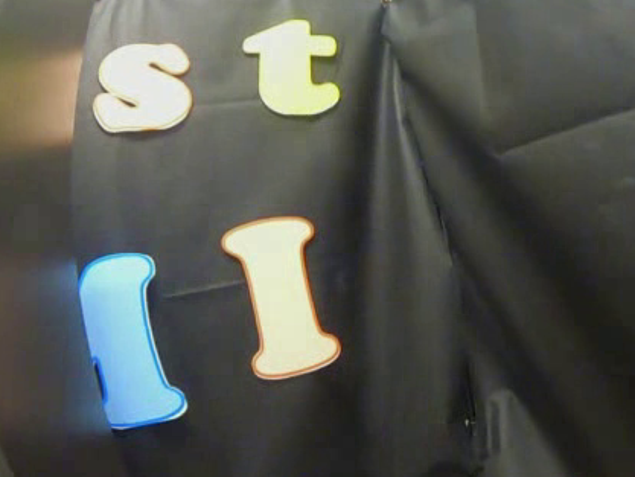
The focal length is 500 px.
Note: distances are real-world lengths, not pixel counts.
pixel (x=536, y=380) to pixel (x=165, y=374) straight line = 0.58 m
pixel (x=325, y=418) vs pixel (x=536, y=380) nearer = Pixel (x=536, y=380)
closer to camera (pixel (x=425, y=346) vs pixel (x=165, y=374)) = Pixel (x=165, y=374)
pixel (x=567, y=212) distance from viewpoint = 0.57 m
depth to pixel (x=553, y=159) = 0.58 m
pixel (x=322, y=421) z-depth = 0.77 m
